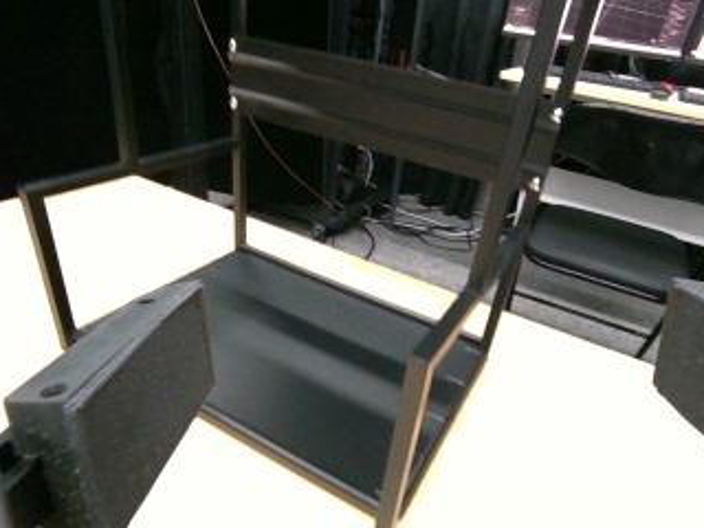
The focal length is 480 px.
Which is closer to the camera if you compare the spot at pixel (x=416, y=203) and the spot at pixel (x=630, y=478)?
The spot at pixel (x=630, y=478)

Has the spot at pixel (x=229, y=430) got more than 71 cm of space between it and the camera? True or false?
False

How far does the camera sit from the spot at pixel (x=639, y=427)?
~33.1 cm

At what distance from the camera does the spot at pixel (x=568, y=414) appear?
~33.6 cm

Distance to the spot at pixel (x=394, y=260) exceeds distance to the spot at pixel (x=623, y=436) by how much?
~147.9 cm

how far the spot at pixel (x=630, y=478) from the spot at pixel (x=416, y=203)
~208.7 cm

